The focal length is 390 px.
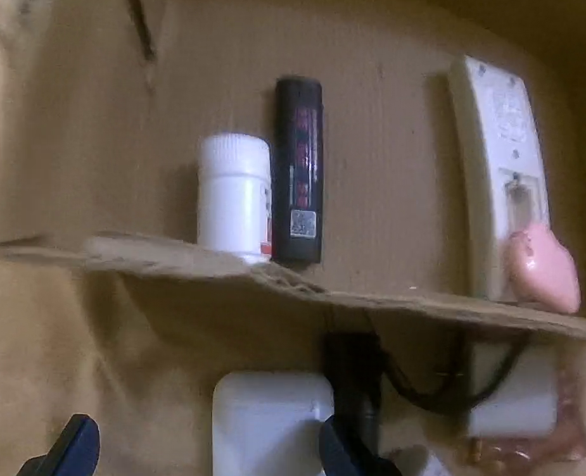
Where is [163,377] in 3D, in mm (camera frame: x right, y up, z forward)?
(-44, -48, 124)

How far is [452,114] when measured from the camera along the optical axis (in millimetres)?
190

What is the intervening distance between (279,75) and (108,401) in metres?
0.154

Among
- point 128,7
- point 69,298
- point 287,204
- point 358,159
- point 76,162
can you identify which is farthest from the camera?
point 358,159

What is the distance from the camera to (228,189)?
0.433 feet

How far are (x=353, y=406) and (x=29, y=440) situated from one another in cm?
12.0

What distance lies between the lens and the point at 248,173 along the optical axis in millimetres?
134

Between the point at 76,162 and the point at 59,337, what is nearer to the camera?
the point at 76,162

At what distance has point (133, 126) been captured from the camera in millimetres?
133

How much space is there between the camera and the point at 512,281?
15.1 cm

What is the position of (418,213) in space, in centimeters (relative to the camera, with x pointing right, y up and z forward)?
(5.8, 1.3, 17.4)

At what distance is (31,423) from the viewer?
104 millimetres

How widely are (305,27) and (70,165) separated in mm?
149

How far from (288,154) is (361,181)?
0.036 m

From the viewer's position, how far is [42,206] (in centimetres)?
5.9

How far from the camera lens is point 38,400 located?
0.355 ft

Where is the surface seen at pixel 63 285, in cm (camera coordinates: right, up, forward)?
(-8.4, -1.5, 12.6)

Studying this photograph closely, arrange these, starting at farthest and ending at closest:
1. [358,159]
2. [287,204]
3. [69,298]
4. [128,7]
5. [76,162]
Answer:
[358,159], [287,204], [69,298], [128,7], [76,162]

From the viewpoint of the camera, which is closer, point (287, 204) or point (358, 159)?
point (287, 204)

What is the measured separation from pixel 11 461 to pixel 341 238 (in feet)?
0.517

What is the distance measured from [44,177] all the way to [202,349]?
0.293ft

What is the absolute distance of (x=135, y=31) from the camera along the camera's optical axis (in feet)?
0.385
